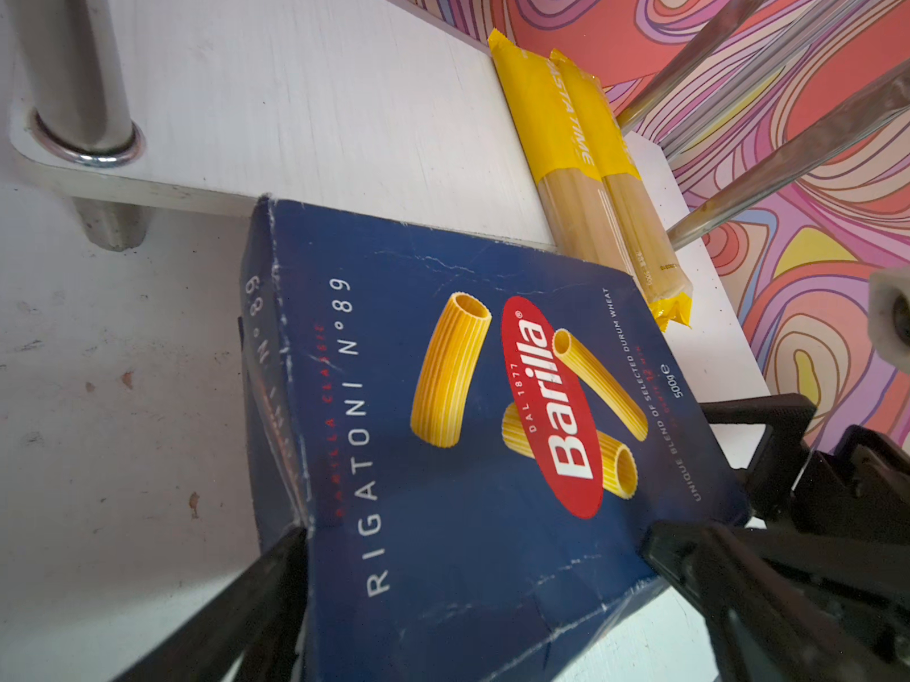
Question: Across and up/down, how far is the yellow pack @ (x=539, y=100) from where the TCP is pointing? Round it.
Answer: right 0.04 meters and up 0.11 meters

Question: How far left or right, up or down, and forward or back must the fingertips move to reach the wide rigatoni box @ (x=478, y=427)? Round it.
Answer: left 0.01 meters, up 0.00 meters and forward 0.04 meters

Question: Determine if the end effector, advanced 0.6 meters along its pointing direction, would still be short of the yellow pack @ (x=539, y=100).
Answer: no

